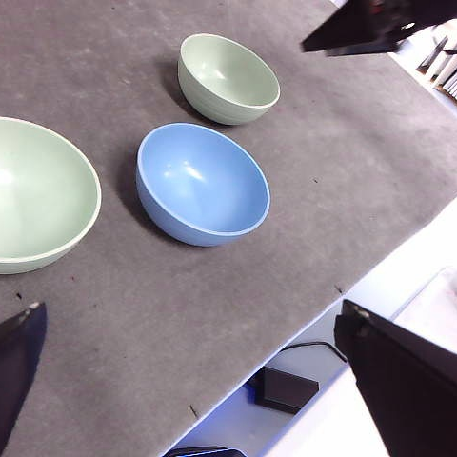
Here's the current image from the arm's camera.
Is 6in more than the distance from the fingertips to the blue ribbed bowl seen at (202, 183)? no
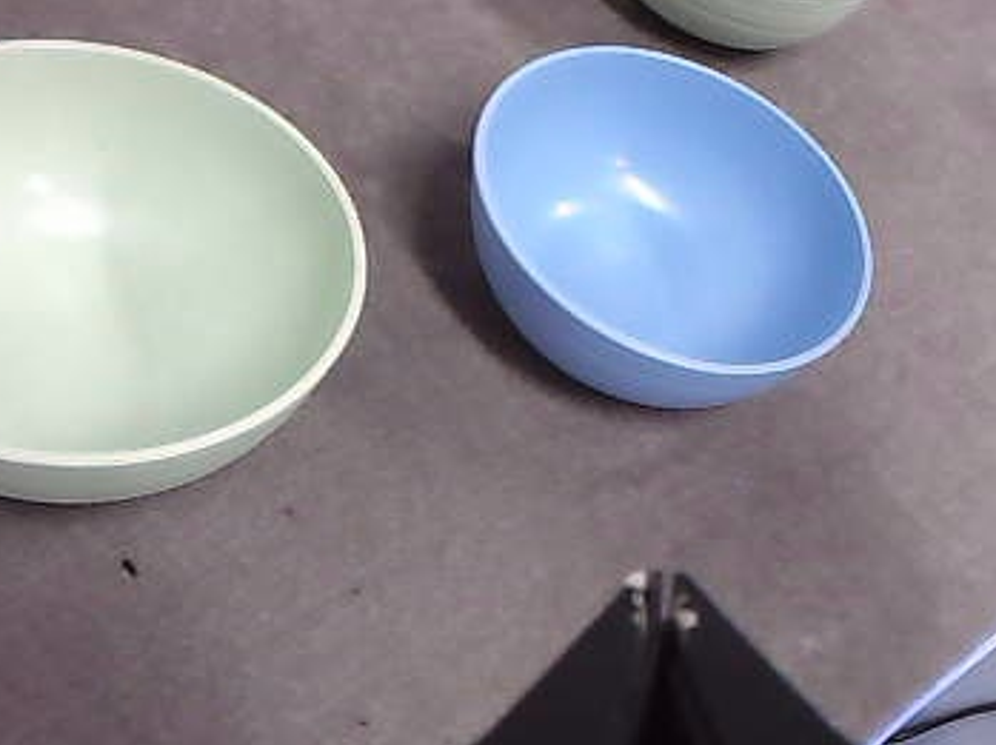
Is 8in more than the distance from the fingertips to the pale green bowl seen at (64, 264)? no
